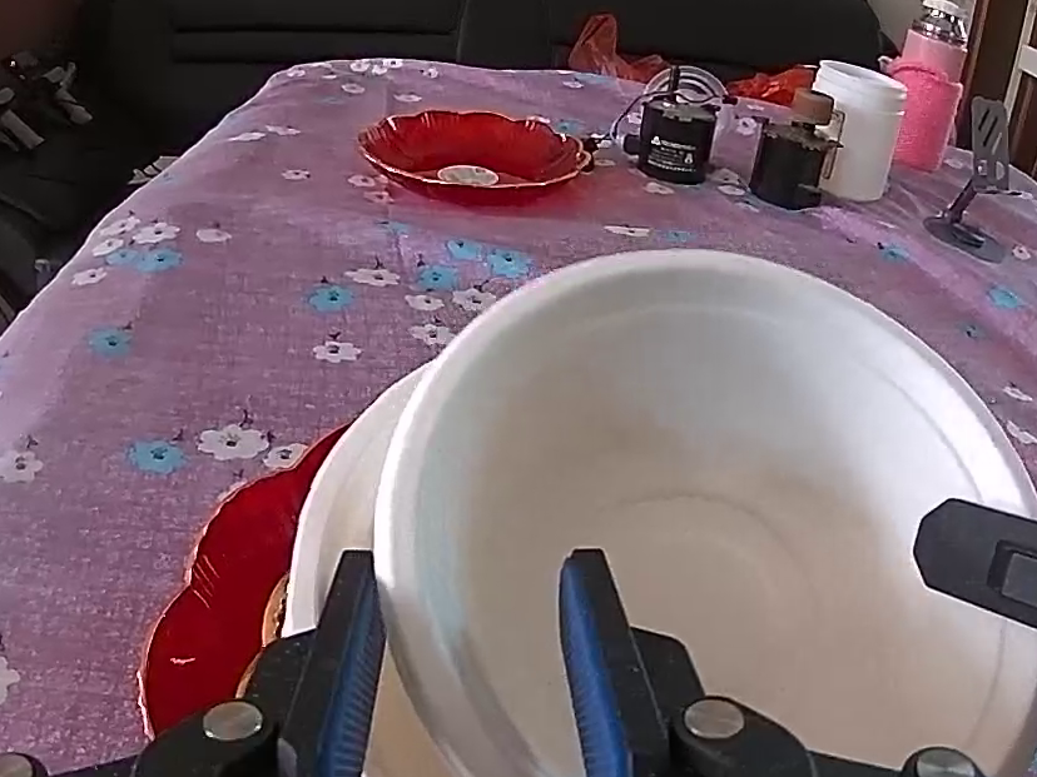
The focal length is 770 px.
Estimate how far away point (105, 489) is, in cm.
25.6
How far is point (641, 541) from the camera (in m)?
0.17
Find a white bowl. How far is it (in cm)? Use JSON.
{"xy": [701, 416], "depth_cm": 17.3}
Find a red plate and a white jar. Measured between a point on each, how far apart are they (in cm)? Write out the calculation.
Red plate: at (465, 157), depth ≈ 56.9 cm
White jar: at (868, 100), depth ≈ 54.8 cm
Gap in the image plane ≈ 33.7 cm
Depth gap = 56.9 − 54.8 = 2.1 cm
Straight-line distance = √(gap in the image plane² + depth gap²) = √(33.7² + 2.1²) = 33.8 cm
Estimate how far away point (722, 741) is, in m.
0.07
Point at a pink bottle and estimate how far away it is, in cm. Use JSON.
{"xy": [938, 44], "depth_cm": 62.6}
